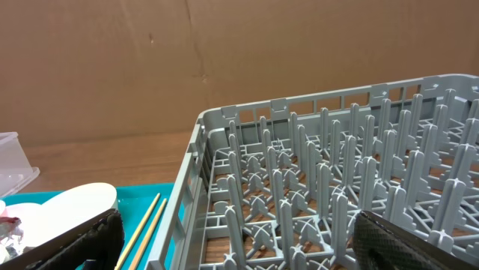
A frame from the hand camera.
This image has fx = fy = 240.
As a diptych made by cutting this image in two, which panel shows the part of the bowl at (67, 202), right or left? Left
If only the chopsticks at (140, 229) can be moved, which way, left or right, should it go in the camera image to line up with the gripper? Right
